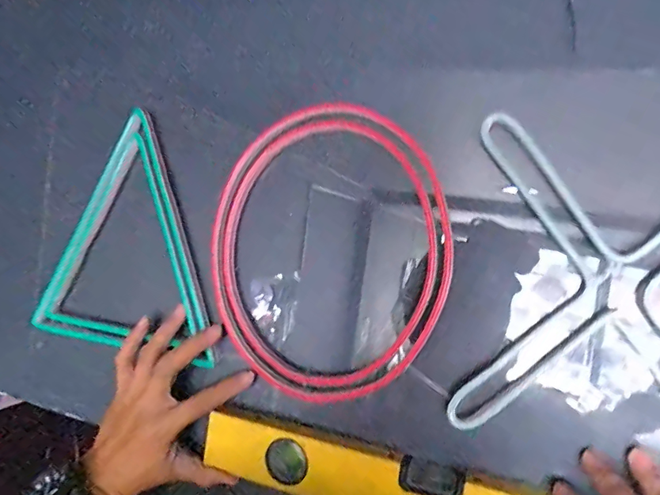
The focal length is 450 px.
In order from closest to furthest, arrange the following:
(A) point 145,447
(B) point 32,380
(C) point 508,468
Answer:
1. (C) point 508,468
2. (A) point 145,447
3. (B) point 32,380

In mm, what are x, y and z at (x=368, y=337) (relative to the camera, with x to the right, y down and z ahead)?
(33, 77, 390)

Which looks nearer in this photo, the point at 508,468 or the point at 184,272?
the point at 508,468

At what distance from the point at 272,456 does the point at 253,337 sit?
0.329 ft

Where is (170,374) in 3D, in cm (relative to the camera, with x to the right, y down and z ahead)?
(-14.0, 11.2, 39.9)

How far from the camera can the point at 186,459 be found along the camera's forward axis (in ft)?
1.306

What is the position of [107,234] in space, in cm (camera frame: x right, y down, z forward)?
(-23.4, -1.4, 47.8)

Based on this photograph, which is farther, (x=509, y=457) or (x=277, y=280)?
(x=277, y=280)

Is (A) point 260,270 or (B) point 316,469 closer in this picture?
(B) point 316,469

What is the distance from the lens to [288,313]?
0.409 meters

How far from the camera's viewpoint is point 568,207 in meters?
0.325

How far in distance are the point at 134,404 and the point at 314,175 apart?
0.257 m

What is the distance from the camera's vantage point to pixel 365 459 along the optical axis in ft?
1.180

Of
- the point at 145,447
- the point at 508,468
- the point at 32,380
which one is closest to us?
the point at 508,468

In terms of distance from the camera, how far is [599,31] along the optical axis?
0.331 metres

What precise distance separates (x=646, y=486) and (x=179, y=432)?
0.351 metres

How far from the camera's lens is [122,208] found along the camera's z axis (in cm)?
47.2

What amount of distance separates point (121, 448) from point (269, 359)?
149 mm

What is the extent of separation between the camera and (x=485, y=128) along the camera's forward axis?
0.332 metres

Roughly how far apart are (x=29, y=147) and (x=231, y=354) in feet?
0.738

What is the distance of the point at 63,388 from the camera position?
0.634 meters

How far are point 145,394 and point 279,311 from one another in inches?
5.41

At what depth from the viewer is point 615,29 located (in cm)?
32.7
